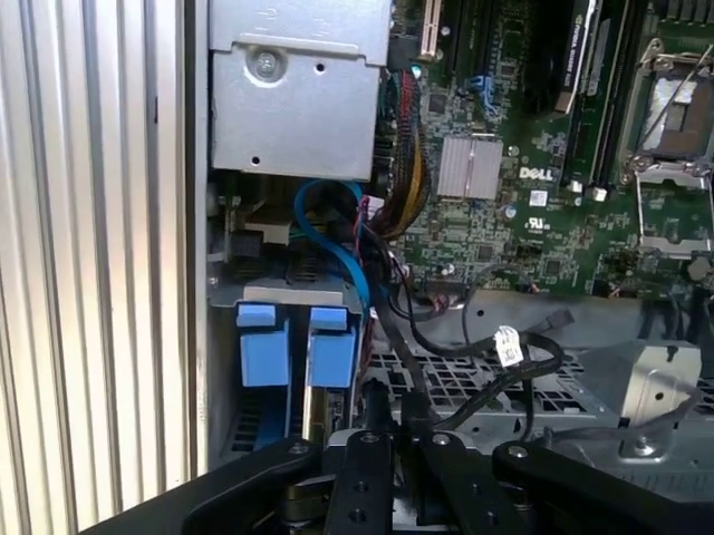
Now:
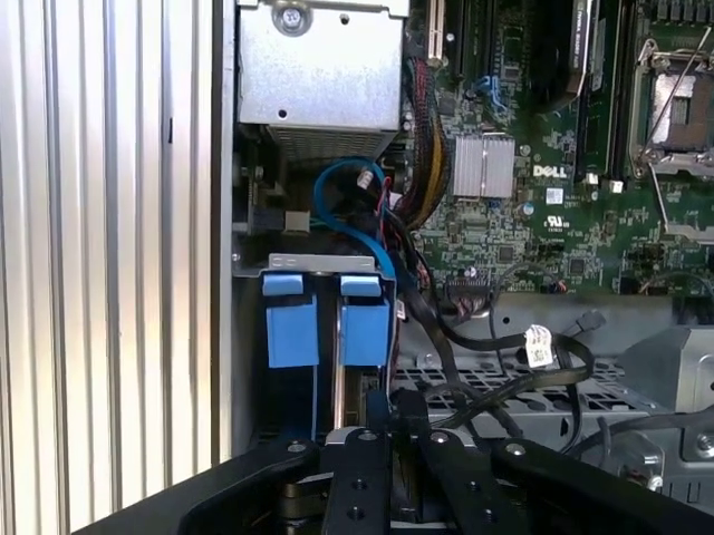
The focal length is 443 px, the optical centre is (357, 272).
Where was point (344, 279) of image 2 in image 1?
[314, 310]
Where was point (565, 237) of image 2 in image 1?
[544, 239]
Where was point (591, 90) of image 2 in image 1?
[586, 95]
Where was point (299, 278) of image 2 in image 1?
[272, 309]
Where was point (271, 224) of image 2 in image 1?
[248, 251]
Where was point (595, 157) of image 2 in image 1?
[581, 165]
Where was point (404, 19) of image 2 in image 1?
[381, 66]
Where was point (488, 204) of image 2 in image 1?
[471, 204]
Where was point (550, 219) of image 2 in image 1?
[532, 220]
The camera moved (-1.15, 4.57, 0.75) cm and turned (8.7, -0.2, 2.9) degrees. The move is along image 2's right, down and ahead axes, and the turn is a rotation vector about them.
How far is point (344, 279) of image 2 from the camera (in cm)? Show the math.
Same point in image 1: (314, 310)
Lens distortion: small
With the camera's turn undone = (314, 310) rotated by (-8.7, 0.2, -2.9) degrees = (318, 381)
Disparity in y = 381 - 279 = 102 px
Pixels from centre = 381 - 272 = 109 px
Depth = (focal length * move down - pixels from centre * move ahead) / disparity = (443 * 4.57 - 109 * 0.75) / 102 = (2024.51 - 81.75) / 102 = 1942.76 / 102 = 19.0 cm
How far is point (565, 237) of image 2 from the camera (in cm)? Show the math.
Same point in image 1: (544, 239)
Lens distortion: small
With the camera's turn undone = (544, 239) rotated by (-8.7, 0.2, -2.9) degrees = (545, 297)
Disparity in y = 297 - 237 = 60 px
Pixels from centre = 297 - 272 = 25 px
Depth = (focal length * move down - pixels from centre * move ahead) / disparity = (443 * 4.57 - 25 * 0.75) / 60 = (2024.51 - 18.75) / 60 = 2005.76 / 60 = 33.4 cm
